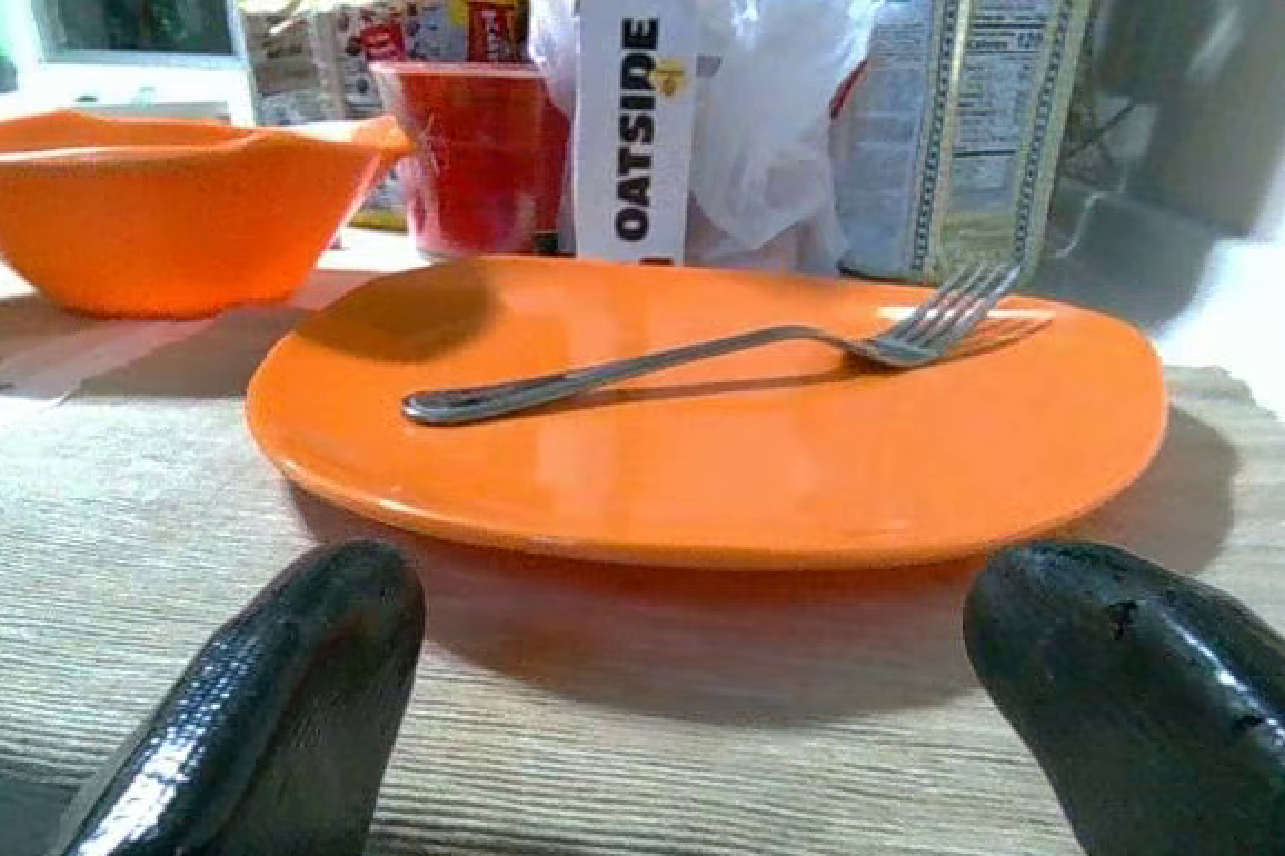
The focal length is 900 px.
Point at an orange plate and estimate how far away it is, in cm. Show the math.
Position in the image: (705, 468)
Endpoints: (252, 383), (1154, 453)
Span in pixels = √((1154 − 252)² + (453 − 383)²) = 905 px
True span ≈ 18.7 cm
Depth = focal length × true span / span in pixels = 900 × 18.7 / 905 = 18.6 cm
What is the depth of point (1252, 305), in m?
0.29
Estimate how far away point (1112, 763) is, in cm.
7.7
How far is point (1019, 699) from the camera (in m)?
0.09
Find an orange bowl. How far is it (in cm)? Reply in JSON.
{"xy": [127, 216], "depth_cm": 26.2}
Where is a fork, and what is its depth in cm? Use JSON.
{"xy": [968, 299], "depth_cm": 25.7}
